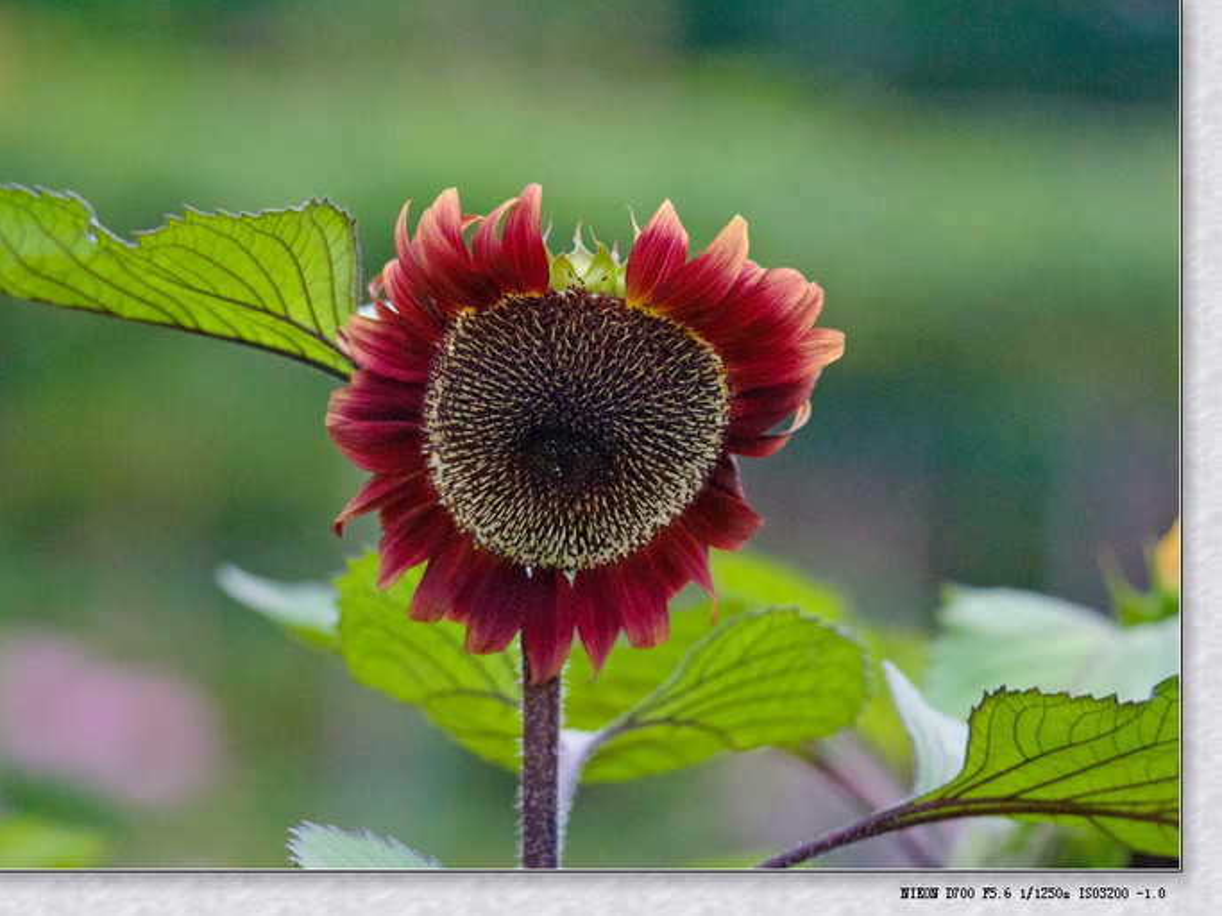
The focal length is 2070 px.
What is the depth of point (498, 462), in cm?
61.5
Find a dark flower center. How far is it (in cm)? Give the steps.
Position in the image: (569, 426)
Endpoints: (426, 448), (727, 405)
Size in pixels = √((727 - 426)² + (448 - 405)²) = 304 px
Real size ≈ 9.0 cm
Depth = focal length · real size / size in pixels = 2070 · 9.0 / 304 = 61.3 cm
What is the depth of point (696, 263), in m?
0.585
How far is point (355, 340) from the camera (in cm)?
59.9
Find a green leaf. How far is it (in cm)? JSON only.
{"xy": [147, 272], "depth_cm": 59.9}
